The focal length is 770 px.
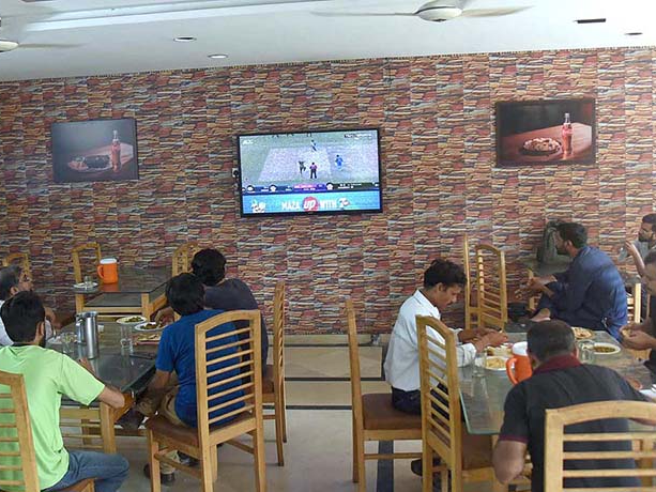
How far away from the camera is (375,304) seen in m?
6.72

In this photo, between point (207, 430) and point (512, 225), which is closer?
point (207, 430)

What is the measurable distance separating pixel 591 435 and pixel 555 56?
16.0 feet

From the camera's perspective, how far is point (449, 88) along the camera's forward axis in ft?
21.2

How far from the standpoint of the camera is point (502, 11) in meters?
4.56

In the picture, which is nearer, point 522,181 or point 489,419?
point 489,419

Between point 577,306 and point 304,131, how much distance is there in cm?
287

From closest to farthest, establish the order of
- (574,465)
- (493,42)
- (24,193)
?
(574,465) → (493,42) → (24,193)

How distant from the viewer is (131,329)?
13.6ft

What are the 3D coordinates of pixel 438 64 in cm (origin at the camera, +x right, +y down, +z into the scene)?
(92, -151, 645)

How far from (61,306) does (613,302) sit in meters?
4.80

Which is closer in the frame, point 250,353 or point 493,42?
point 250,353

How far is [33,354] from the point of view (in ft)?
8.79

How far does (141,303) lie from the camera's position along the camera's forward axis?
5.20 m

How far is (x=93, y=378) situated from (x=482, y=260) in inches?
142

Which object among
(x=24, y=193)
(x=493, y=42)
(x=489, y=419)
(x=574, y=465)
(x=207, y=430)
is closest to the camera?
(x=574, y=465)

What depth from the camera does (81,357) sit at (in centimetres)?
364

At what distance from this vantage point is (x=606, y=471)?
2148 millimetres

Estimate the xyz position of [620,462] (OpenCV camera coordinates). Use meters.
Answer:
(0.83, 0.62, 2.22)

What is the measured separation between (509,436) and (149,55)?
4.40 m

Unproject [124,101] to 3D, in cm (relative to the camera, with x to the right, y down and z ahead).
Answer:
(-180, -128, 671)

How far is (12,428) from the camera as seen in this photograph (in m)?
2.59

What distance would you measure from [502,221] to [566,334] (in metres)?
4.29
